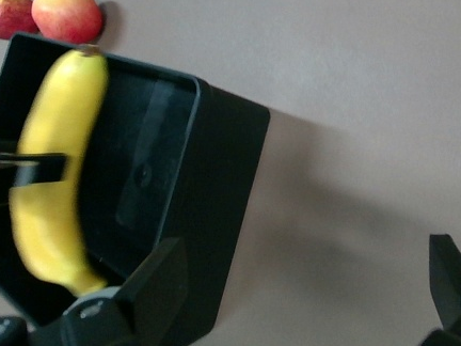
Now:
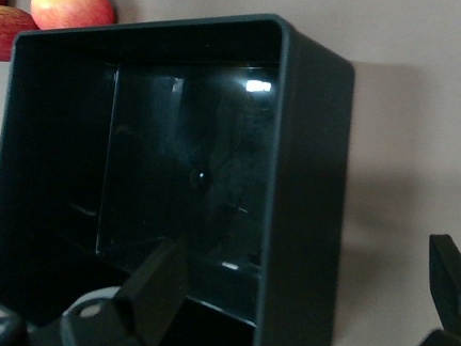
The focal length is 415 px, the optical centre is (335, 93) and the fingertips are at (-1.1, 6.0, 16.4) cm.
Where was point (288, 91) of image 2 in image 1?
[192, 137]
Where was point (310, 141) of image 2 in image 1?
[211, 172]
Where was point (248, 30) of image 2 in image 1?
[181, 79]
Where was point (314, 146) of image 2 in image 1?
[215, 175]
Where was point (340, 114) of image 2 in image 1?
[249, 152]
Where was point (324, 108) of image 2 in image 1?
[231, 147]
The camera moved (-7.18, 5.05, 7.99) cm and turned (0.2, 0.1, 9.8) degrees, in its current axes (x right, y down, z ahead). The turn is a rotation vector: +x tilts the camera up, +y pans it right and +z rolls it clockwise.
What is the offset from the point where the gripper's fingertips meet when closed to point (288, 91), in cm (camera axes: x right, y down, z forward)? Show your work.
Match in image 1: (192, 137)
Lens distortion: small
Corrected for the turn = (192, 137) rotated by (-0.2, -0.1, -9.8) degrees = (201, 162)
Disparity in x = 201 - 288 = -87 px
Pixels from centre = 201 - 335 = -134 px
Depth = (focal length * move right - pixels from centre * move ahead) / disparity = (415 * (-7.18) - (-134) * 7.99) / (-87) = (-2979.7 - (-1070.66)) / (-87) = -1909.04 / (-87) = 21.9 cm
Right of the camera = (x - centre x) * depth / focal length = (288 - 335) * 21.9 / 415 = -2.5 cm
Down from the camera = (y - centre y) * depth / focal length = (91 - 93) * 21.9 / 415 = -0.1 cm
From the fingertips = (right, down, depth) - fingertips = (-2.5, -0.1, 21.9) - (-1.1, 6.0, 16.4) = (-1.4, -6.1, 5.5) cm
Would closing now pinch that exact spot? no
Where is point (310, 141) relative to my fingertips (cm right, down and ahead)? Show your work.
Match in image 1: (211, 172)
Lens distortion: small
Corrected for the turn = (211, 172) rotated by (-0.2, -0.1, -9.8) degrees = (226, 194)
Disparity in x = 226 - 310 = -84 px
Pixels from centre = 226 - 335 = -109 px
Depth = (focal length * move right - pixels from centre * move ahead) / disparity = (415 * (-7.18) - (-109) * 7.99) / (-84) = (-2979.7 - (-870.91)) / (-84) = -2108.79 / (-84) = 25.1 cm
Right of the camera = (x - centre x) * depth / focal length = (310 - 335) * 25.1 / 415 = -1.5 cm
Down from the camera = (y - centre y) * depth / focal length = (141 - 93) * 25.1 / 415 = 2.9 cm
From the fingertips = (right, down, depth) - fingertips = (-1.5, 2.9, 25.1) - (-1.1, 6.0, 16.4) = (-0.4, -3.1, 8.7) cm
Would closing now pinch that exact spot? no
